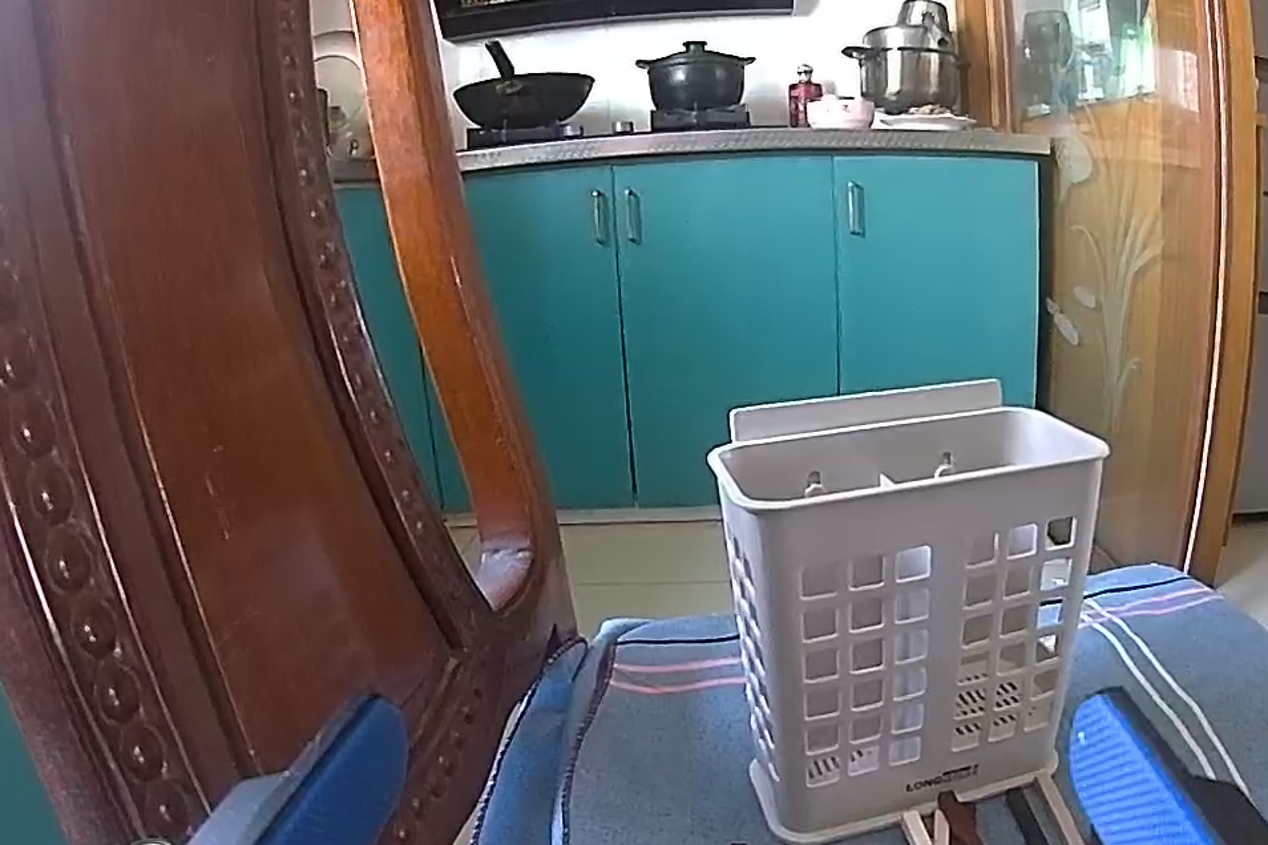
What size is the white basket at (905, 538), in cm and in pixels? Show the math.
Physical size ≈ 17.7 cm
Opposite edges: (900, 393), (952, 789)
Apparent size = √((952 − 900)² + (789 − 393)²) = 399 px
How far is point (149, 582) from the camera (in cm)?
16.6
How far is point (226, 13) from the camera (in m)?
0.204
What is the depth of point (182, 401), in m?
0.188
